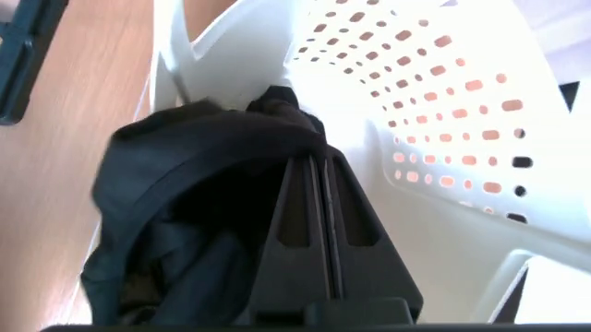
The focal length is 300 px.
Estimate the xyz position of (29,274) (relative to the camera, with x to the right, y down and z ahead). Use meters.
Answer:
(-0.358, 0.149, 0.402)

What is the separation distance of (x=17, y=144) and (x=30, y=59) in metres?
0.112

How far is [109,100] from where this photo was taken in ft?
1.374

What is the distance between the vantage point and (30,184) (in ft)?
1.296

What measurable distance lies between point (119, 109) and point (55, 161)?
4.28 inches

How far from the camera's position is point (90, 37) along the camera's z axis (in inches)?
15.91

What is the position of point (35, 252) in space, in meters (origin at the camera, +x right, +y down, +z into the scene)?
(-0.350, 0.119, 0.404)

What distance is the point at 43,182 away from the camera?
1.313 ft

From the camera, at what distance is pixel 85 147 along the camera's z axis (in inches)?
16.30

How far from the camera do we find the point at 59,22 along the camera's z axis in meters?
0.391

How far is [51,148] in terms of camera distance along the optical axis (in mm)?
400

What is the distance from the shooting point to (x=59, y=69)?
39.6 cm

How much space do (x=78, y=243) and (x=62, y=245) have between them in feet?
0.065

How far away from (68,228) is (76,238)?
17 millimetres

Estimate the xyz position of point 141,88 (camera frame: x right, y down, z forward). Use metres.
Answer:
(-0.218, -0.111, 0.432)

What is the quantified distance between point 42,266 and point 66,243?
4.1 cm

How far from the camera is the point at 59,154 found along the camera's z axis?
0.404 metres

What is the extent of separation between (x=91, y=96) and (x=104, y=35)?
0.086 meters
